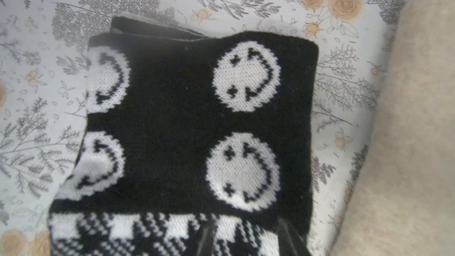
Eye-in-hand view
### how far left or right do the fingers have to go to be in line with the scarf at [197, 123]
left: 1.8 in

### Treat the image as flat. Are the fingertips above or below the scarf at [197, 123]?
below

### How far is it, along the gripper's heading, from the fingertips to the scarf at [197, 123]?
3.4 in

